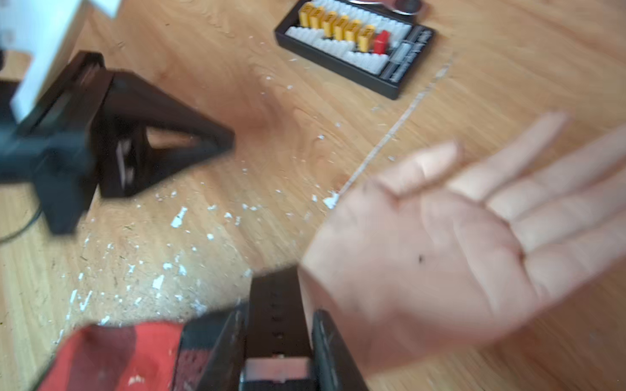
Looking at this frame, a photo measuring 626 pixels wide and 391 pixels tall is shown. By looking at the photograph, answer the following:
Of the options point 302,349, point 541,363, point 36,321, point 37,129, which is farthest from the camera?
point 36,321

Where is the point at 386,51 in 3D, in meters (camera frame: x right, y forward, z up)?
(0.066, 0.260, 0.124)

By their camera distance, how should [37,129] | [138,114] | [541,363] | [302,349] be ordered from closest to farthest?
[302,349], [37,129], [138,114], [541,363]

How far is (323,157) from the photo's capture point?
25.7cm

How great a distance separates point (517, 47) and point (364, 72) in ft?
0.44

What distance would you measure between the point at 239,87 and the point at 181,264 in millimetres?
175

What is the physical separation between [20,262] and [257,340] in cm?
33.8

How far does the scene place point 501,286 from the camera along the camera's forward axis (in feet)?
0.63

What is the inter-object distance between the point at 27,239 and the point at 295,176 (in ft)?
0.94

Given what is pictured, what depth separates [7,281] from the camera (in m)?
0.26

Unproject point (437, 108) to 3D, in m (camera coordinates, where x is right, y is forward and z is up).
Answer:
(0.106, 0.256, 0.072)

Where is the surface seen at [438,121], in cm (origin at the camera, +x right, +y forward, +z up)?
(10.5, 25.2, 6.0)

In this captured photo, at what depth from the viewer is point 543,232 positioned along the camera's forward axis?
0.20 meters

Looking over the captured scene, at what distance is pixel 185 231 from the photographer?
0.25 m

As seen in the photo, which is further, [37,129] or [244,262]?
[244,262]

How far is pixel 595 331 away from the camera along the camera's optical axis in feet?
0.66

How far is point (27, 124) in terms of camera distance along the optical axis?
0.398 feet

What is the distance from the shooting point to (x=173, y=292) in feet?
0.78

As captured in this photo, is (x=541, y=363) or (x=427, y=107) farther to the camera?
(x=427, y=107)

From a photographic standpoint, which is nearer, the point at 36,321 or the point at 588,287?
the point at 588,287

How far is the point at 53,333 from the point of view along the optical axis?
24.0cm

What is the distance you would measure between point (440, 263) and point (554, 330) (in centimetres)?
8.2

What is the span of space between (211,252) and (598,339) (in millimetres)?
261
